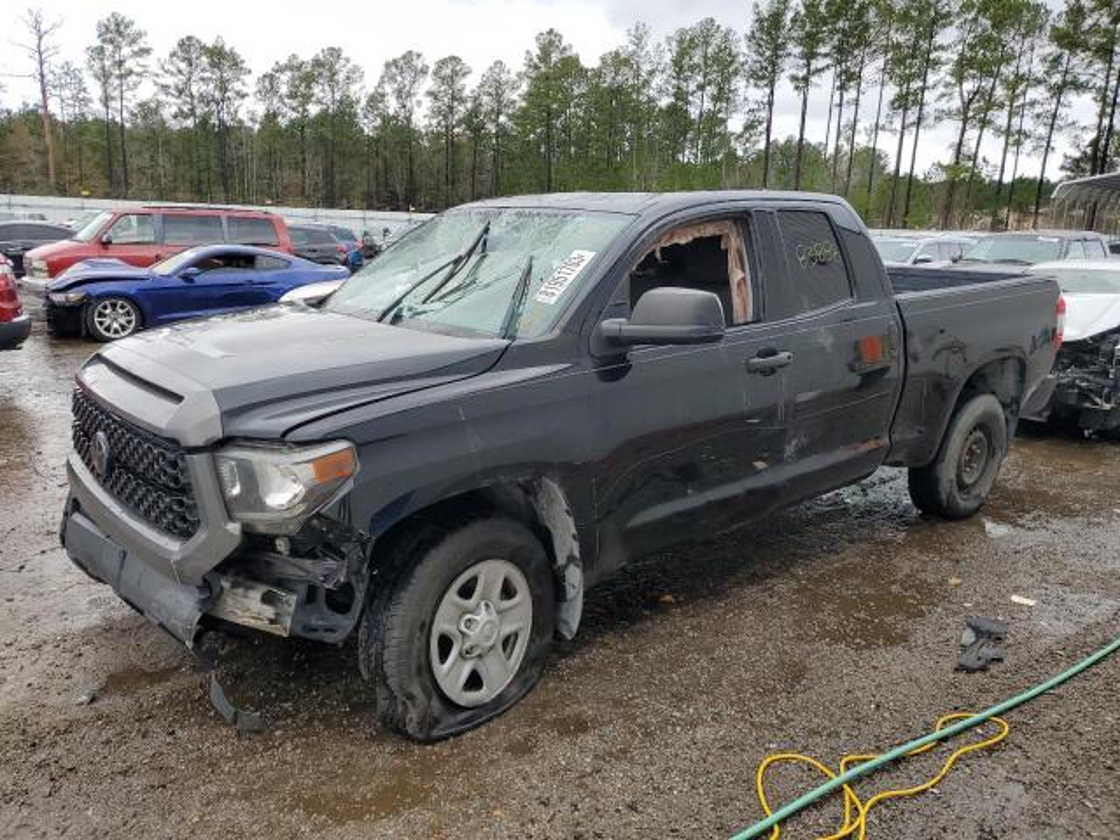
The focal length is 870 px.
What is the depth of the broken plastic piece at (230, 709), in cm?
287.5
